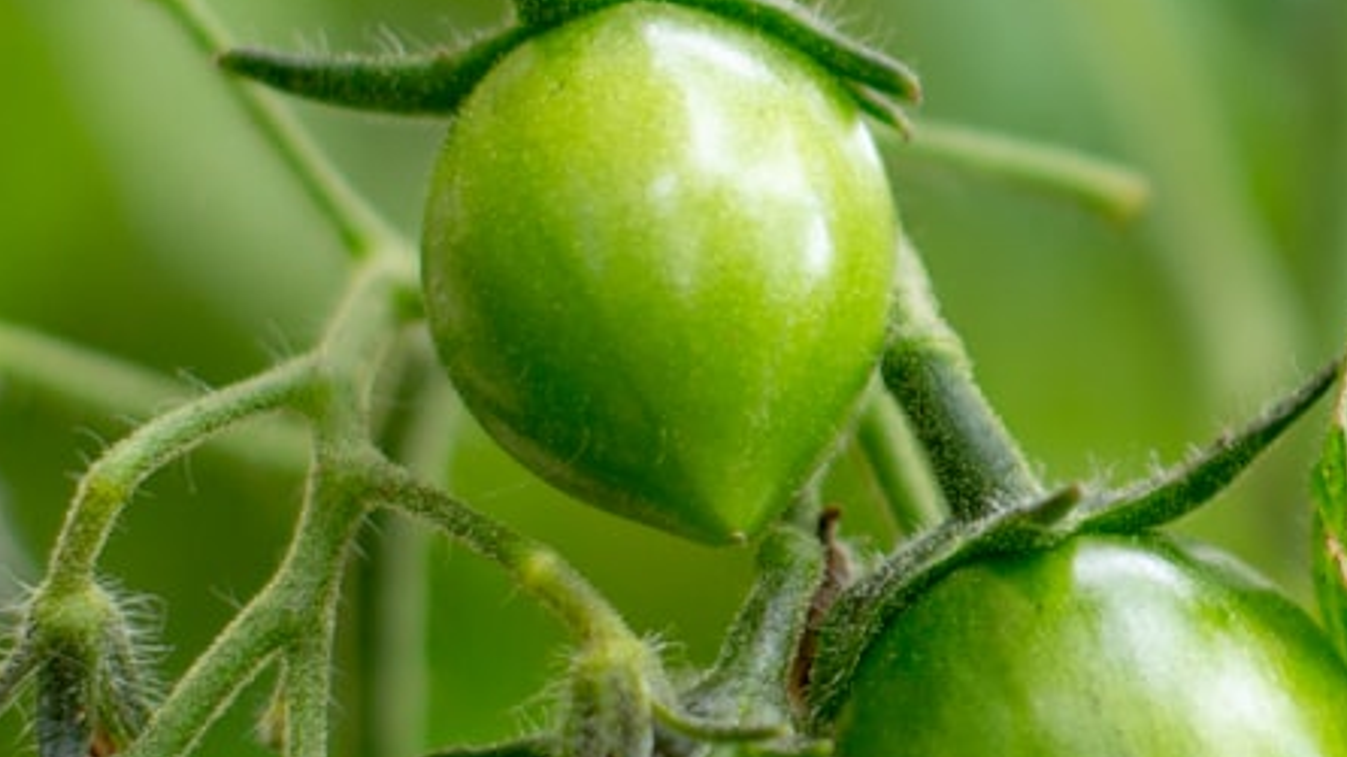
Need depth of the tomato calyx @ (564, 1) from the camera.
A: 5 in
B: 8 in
B

